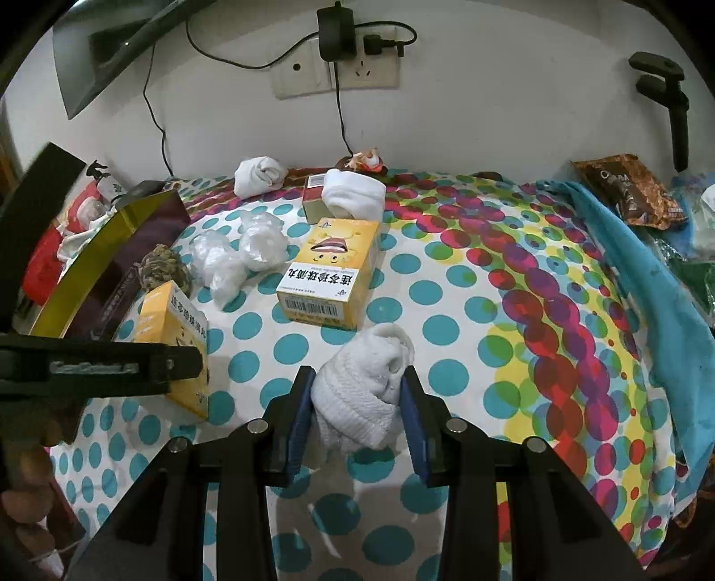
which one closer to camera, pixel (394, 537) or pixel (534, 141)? pixel (394, 537)
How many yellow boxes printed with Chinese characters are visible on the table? Two boxes
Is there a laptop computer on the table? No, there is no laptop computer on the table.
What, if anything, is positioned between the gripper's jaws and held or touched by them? A rolled white sock
